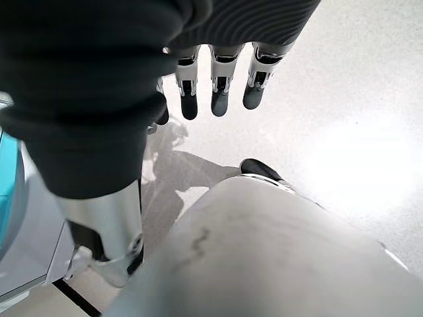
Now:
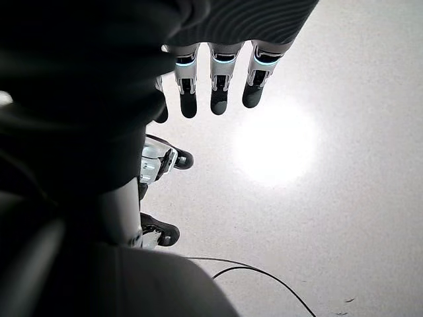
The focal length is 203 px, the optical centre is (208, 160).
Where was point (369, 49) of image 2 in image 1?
out of view
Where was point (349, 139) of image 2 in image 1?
out of view
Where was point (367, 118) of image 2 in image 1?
out of view
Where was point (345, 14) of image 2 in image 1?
out of view
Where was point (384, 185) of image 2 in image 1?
out of view
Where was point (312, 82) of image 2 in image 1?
out of view
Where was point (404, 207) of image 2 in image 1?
out of view
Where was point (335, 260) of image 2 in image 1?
out of view
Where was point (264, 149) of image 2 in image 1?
[396, 215]
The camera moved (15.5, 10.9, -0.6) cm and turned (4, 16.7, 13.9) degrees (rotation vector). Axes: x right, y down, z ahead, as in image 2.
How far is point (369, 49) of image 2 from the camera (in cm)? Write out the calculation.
Same point in image 1: out of view, so can't triangulate
Depth by eye ~ 57.9 cm
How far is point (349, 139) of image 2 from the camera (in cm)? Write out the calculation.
Same point in image 1: out of view, so can't triangulate
Depth by eye ~ 59.1 cm
